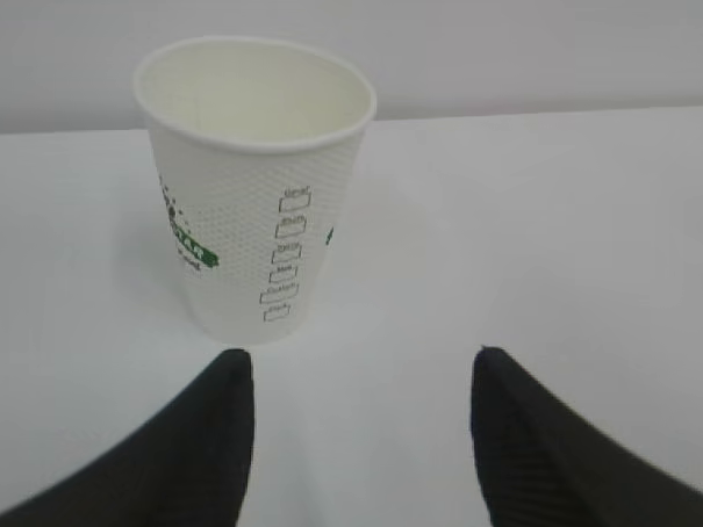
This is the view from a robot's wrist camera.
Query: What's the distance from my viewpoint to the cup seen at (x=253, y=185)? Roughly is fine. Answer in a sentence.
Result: I'd say 186 millimeters.
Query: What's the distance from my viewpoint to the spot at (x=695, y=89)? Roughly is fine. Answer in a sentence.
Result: I'd say 560 millimeters.
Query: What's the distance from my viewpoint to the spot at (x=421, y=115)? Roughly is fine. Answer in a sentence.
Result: I'd say 481 millimeters.
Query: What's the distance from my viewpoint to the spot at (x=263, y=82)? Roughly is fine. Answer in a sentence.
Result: I'd say 245 millimeters.
